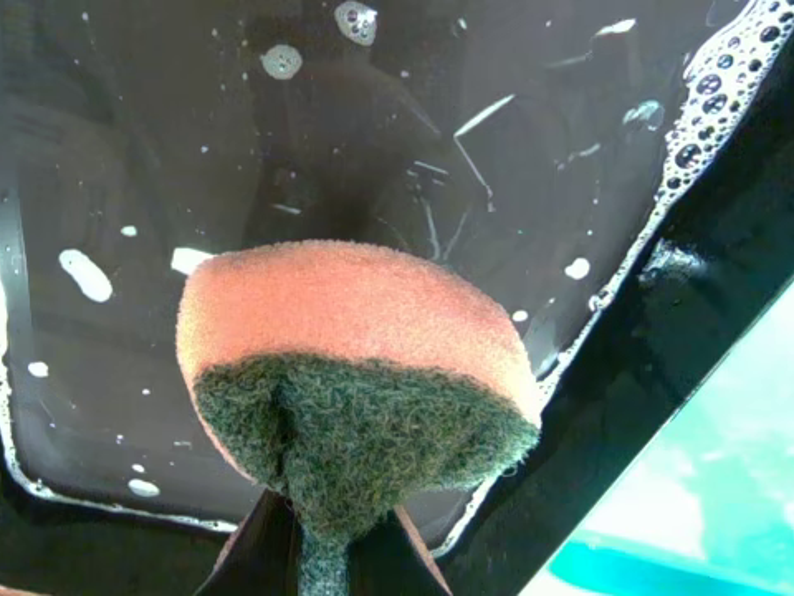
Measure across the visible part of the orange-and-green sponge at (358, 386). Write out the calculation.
Physical span ~ 3.9 cm
Opposite edges: (354, 244), (364, 533)
Span in pixels = sqrt((364 - 354)**2 + (533 - 244)**2) = 289 px
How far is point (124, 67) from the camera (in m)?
0.116
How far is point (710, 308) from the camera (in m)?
0.112
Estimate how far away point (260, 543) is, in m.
0.065
